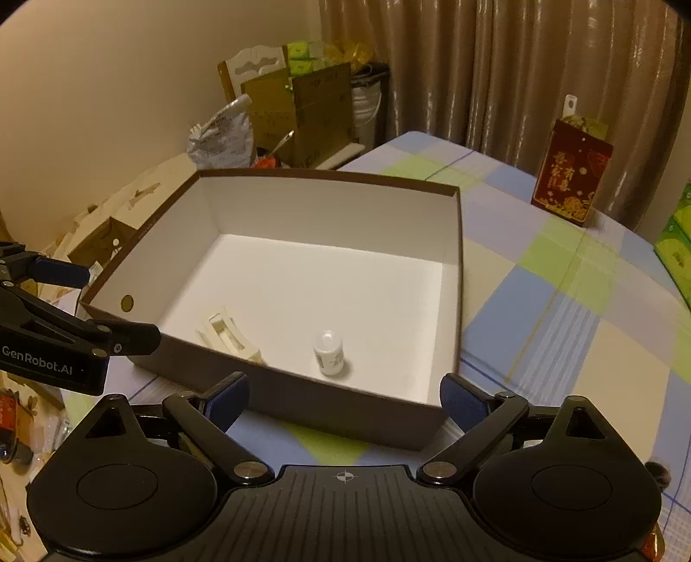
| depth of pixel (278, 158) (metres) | 1.129 |
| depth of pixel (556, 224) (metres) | 0.443 |
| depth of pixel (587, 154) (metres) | 0.344 |
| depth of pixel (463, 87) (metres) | 1.134 |
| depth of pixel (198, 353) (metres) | 0.212 |
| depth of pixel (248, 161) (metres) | 1.064 |
